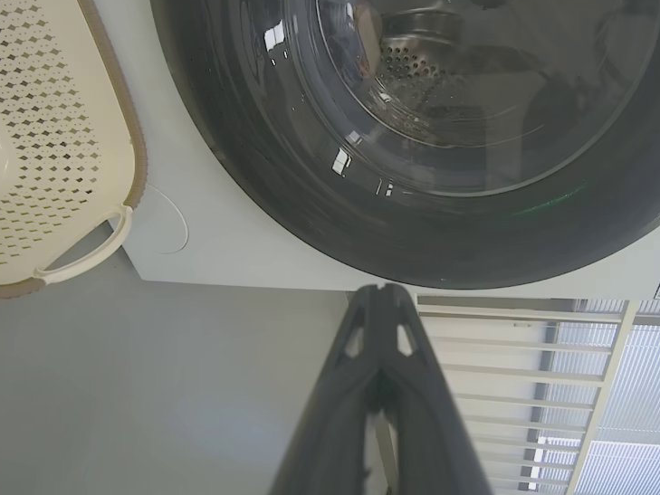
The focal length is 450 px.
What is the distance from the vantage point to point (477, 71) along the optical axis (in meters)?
0.373

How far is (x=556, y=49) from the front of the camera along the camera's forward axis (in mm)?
337

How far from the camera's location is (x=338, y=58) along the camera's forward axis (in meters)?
0.384

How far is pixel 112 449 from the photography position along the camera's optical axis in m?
0.609

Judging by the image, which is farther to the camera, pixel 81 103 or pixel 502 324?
pixel 502 324

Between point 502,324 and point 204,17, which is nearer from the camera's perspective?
point 204,17

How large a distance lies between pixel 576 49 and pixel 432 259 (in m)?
0.224

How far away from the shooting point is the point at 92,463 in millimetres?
577

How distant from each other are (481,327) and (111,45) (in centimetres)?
125.1

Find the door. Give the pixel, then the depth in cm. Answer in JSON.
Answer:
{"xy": [221, 128], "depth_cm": 38.8}

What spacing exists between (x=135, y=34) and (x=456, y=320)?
120.3 centimetres

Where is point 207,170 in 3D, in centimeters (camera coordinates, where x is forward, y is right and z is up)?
(48.0, -12.6, 8.1)

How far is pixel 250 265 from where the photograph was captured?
1.809ft

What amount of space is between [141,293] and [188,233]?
0.558 ft

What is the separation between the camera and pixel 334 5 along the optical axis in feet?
1.179

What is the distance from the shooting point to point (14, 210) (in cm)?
45.0

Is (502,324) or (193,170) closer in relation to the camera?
(193,170)

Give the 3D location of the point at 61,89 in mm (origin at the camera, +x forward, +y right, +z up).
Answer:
(437, -251, 149)
